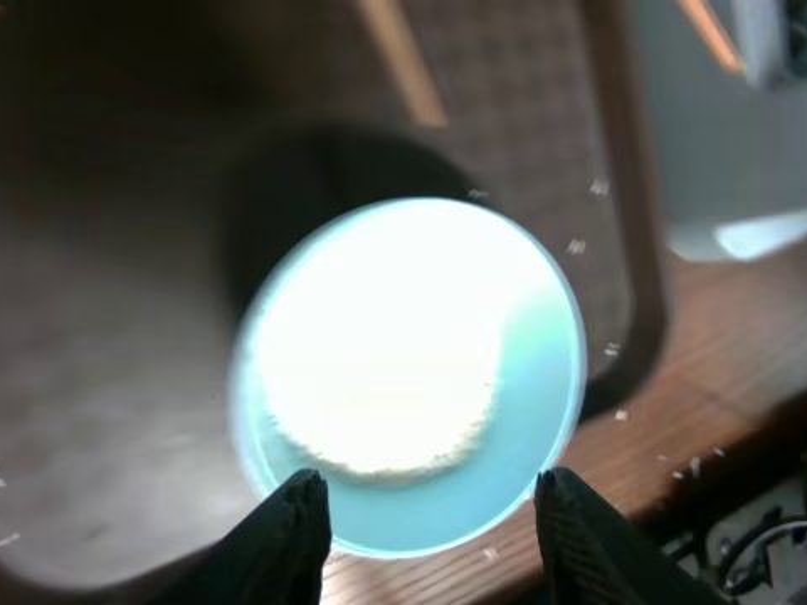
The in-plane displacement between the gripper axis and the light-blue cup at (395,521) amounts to 11 millimetres to the left and 87 millimetres down.
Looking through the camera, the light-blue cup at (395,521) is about 198 millimetres away.
